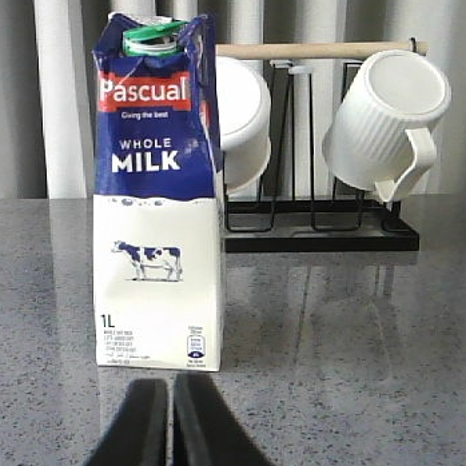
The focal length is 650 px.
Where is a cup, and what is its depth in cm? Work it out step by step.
Location: (378, 146)
Edges: (360, 188), (423, 57)
Size in pixels = √((423 − 360)² + (188 − 57)²) = 145 px
Real size ≈ 11.8 cm
Distance = focal length × real size / size in pixels = 650 × 11.8 / 145 = 52.9 cm
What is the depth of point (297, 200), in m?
0.70
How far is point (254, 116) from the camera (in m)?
0.51
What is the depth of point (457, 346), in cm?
41.8
